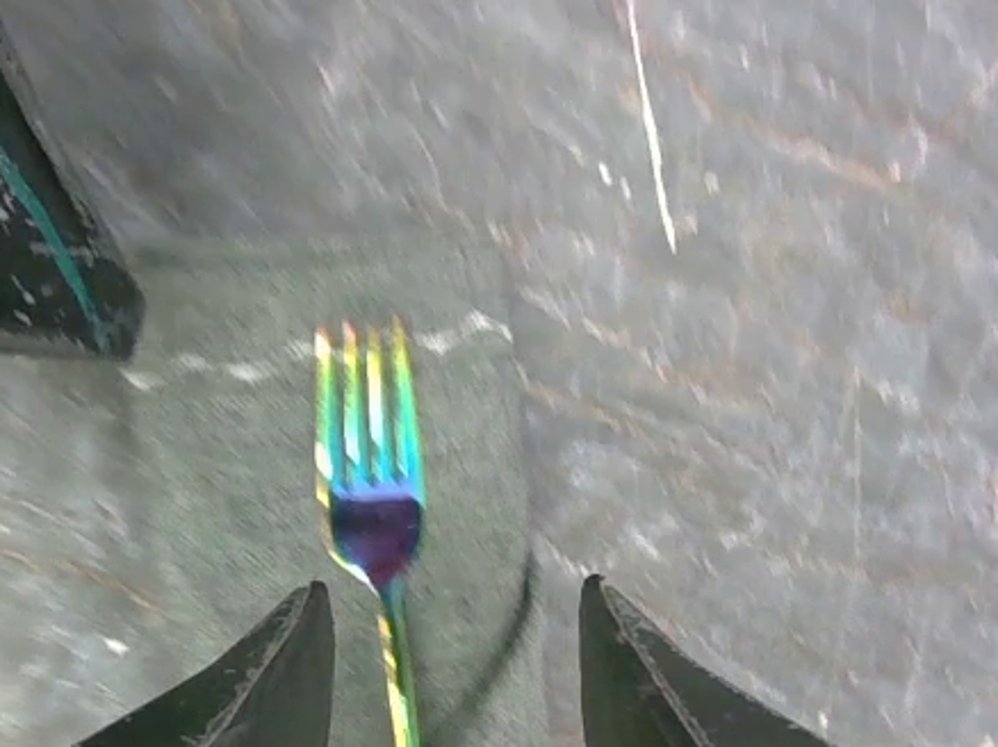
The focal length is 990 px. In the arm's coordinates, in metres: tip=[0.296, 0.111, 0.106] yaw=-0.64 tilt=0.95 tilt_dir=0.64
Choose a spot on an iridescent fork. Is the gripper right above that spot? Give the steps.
Iridescent fork: at (367, 422)
Spot straight below the gripper: (330, 572)
Error right in the image ≈ 0.007 m
Error up in the image ≈ 0.034 m
Image right, in the arm's axes = (cos(yaw), sin(yaw)) = (cos(-0.64), sin(-0.64)) = (0.802, -0.597)
Image up, in the arm's axes = (-sin(yaw), cos(yaw)) = (0.597, 0.802)
Move = error right × image right + error up × image up = 0.007 × (0.802, -0.597) + 0.034 × (0.597, 0.802) = (0.026, 0.023) m
New position = tip + move = (0.296, 0.111) + (0.026, 0.023) = (0.322, 0.134) m
Length of the move = √(0.026² + 0.023²) = 0.035 m
Lined up (within 0.02 m)? 0.035 ≥ 0.02, so no
